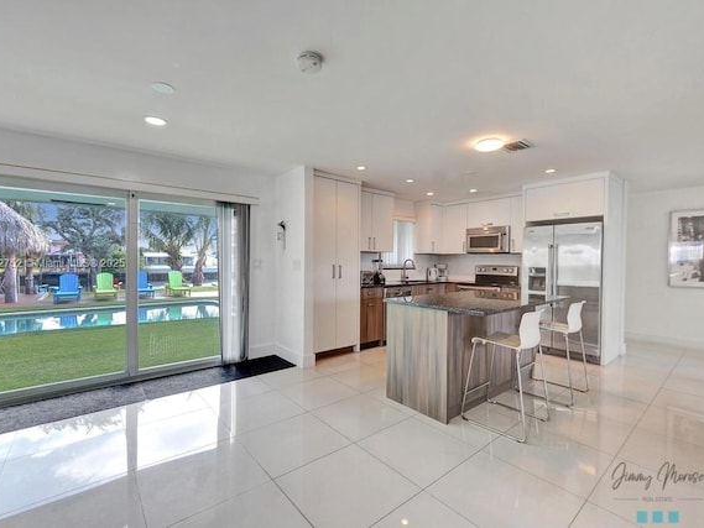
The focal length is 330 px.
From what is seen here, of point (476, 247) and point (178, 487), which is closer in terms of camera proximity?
point (178, 487)

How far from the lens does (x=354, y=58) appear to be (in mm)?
1852

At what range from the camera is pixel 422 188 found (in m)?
5.22

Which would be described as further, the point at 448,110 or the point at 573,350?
the point at 573,350

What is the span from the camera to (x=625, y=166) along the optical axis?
3.84 metres

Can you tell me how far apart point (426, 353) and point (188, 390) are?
2.46 metres

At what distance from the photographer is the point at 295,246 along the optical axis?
4.32 metres

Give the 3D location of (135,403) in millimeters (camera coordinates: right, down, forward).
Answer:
(-2013, 1304, 3160)

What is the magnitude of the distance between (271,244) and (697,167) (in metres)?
5.33

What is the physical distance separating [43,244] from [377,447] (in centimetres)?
371

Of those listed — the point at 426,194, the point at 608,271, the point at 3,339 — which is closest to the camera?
the point at 3,339

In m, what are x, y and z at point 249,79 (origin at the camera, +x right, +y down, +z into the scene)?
(-0.64, -1.16, 2.11)

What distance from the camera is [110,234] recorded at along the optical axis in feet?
12.1

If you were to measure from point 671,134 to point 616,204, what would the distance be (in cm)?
175

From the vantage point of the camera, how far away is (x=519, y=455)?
2.25 meters

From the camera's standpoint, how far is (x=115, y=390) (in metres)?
3.49

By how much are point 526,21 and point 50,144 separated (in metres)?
4.02

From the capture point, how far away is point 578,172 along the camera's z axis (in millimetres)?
4131

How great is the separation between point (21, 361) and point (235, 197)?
2691mm

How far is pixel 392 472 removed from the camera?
2.10 meters

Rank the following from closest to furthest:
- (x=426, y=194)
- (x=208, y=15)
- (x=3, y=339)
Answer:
1. (x=208, y=15)
2. (x=3, y=339)
3. (x=426, y=194)

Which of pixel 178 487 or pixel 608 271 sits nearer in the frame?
pixel 178 487

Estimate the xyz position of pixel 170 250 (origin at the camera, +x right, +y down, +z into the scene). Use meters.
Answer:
(-2.17, -0.16, 4.05)
